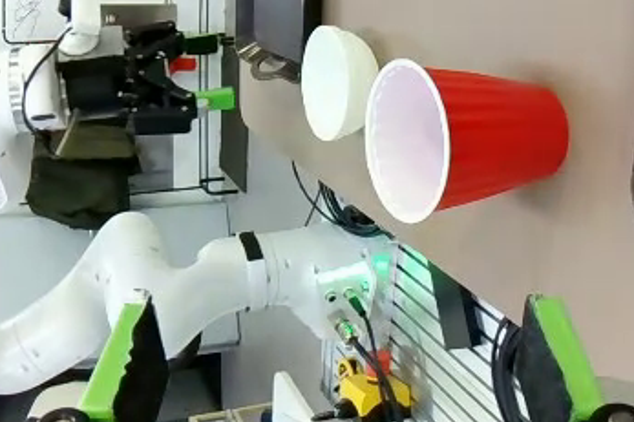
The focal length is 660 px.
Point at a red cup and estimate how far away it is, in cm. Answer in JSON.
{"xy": [455, 139], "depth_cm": 35.1}
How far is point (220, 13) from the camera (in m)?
4.017
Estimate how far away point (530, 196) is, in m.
0.446
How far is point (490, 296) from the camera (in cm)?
49.0
